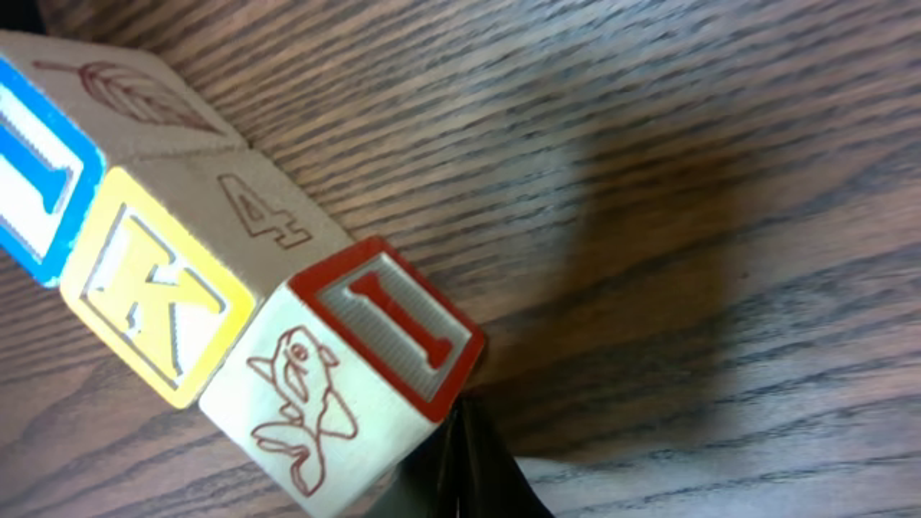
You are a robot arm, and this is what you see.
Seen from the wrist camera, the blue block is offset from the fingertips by 6.4 cm to the left.
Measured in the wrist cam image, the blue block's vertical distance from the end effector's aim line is 5.4 cm up.
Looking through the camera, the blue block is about 7.4 cm away.
